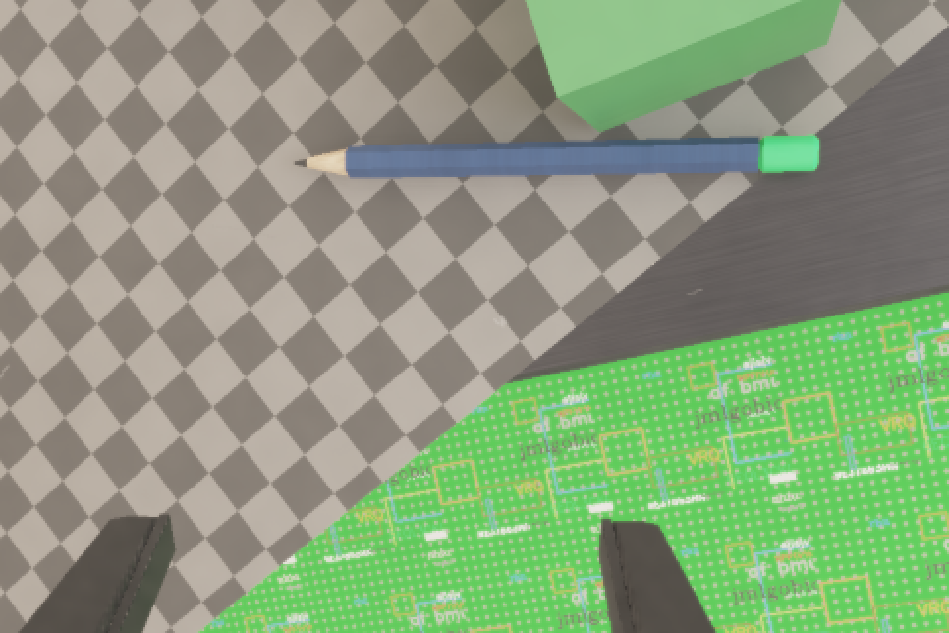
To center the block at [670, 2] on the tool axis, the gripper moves 4.9 centimeters to the right and 5.2 centimeters up.
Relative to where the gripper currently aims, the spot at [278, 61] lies 4.0 centimeters to the left and 2.5 centimeters up.
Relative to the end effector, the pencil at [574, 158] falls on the right.
